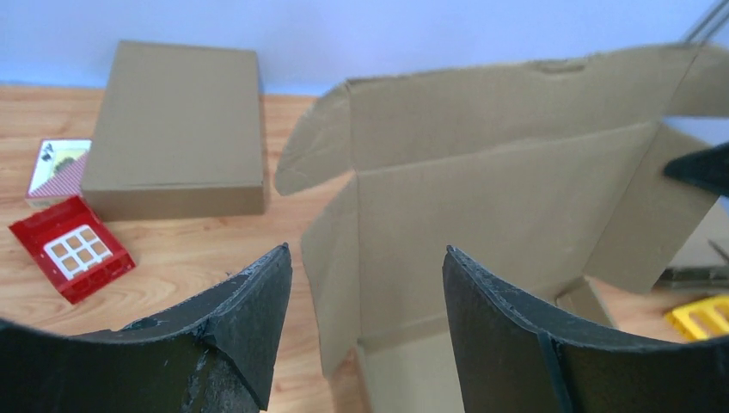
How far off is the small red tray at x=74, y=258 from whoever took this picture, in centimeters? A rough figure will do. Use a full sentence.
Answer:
Along the camera's viewing axis, the small red tray at x=74, y=258 is 39 cm out.
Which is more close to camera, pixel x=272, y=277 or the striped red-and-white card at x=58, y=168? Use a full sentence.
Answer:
Between pixel x=272, y=277 and the striped red-and-white card at x=58, y=168, the one that comes first in depth is pixel x=272, y=277.
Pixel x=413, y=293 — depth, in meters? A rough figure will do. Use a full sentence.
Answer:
Pixel x=413, y=293 has a depth from the camera of 0.33 m.
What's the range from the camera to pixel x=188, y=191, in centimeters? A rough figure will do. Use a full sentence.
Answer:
The camera sees pixel x=188, y=191 at a depth of 41 cm.
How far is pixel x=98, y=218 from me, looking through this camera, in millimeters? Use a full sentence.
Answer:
The depth of pixel x=98, y=218 is 391 mm.
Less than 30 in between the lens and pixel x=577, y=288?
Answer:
Yes.
